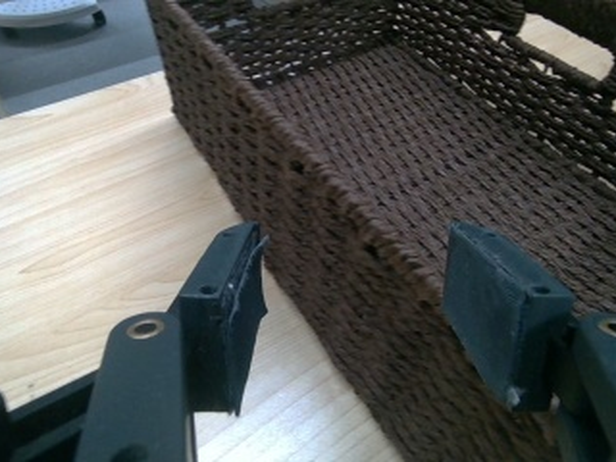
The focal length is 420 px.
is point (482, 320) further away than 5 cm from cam yes
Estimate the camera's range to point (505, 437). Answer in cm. That's 11.3 cm.
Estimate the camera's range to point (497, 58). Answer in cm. About 34.6 cm.
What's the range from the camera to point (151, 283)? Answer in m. It's roughly 0.266 m from the lens.
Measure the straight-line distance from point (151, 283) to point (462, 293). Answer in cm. That's roughly 22.1 cm.
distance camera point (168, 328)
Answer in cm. It's about 6.7 cm away.
